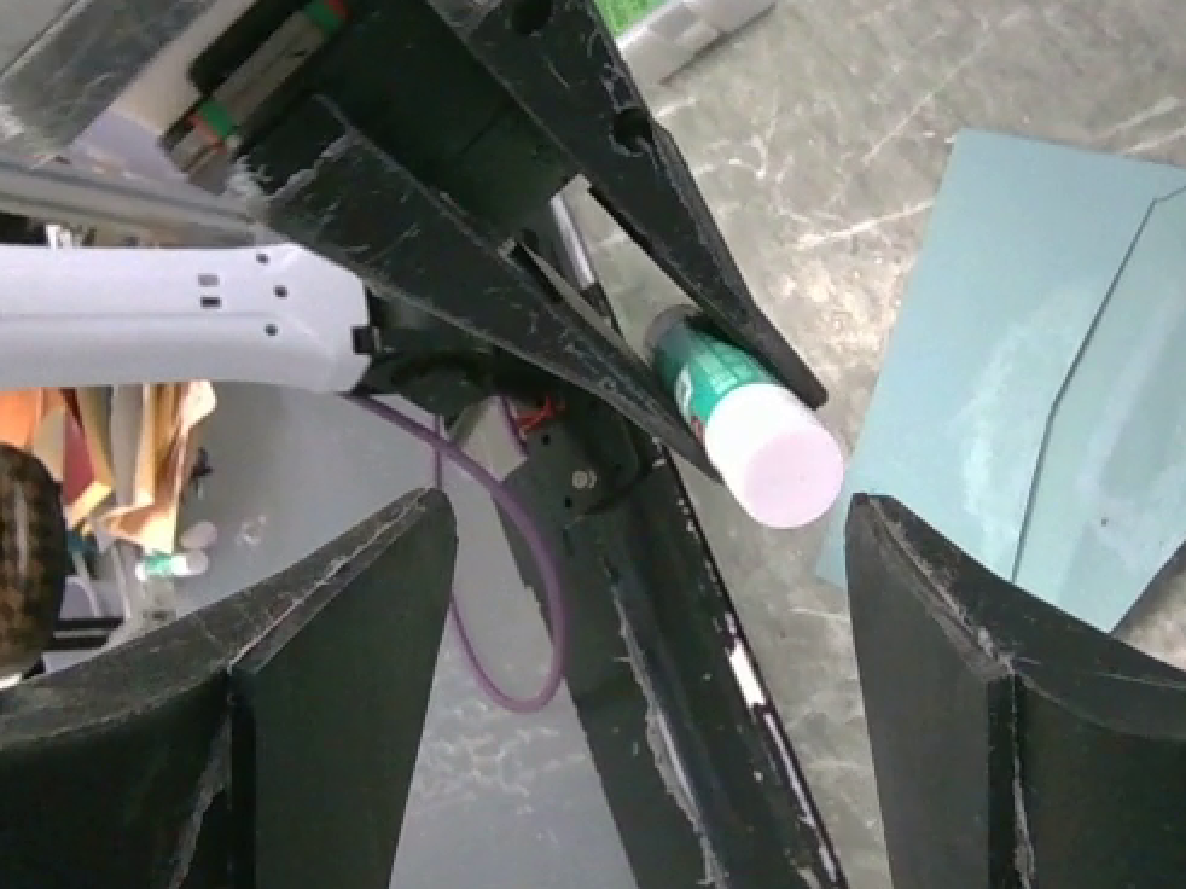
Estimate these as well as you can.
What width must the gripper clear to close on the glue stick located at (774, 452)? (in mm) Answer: 18 mm
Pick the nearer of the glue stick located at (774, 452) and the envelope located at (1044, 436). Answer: The glue stick
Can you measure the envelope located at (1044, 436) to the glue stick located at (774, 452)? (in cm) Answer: 29 cm
